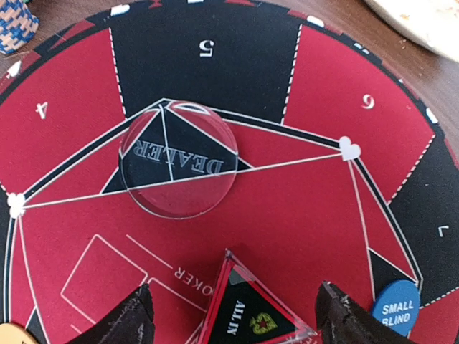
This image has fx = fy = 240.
* **fingertip proximity winner the triangular all-in marker seen at (246, 314) vs the blue disc:** The triangular all-in marker.
